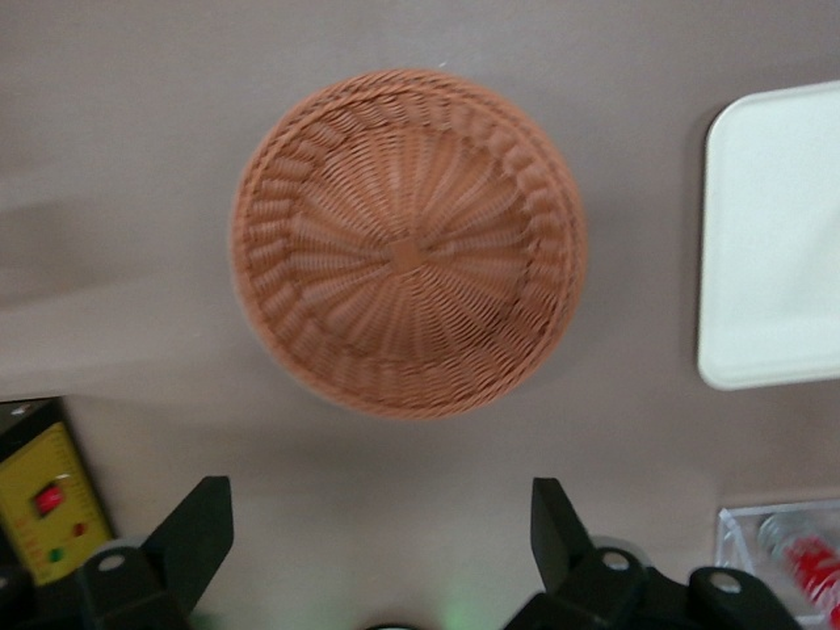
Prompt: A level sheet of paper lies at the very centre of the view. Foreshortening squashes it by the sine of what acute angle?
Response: 70 deg

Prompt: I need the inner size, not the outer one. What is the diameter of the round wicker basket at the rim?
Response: 27.1 centimeters

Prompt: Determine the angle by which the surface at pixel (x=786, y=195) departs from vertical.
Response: 90 deg

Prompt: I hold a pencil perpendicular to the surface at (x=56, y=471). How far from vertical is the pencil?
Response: 88 deg

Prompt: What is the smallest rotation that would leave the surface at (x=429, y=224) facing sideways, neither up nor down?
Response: 89 deg

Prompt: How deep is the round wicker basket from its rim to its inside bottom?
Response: 4.7 centimeters

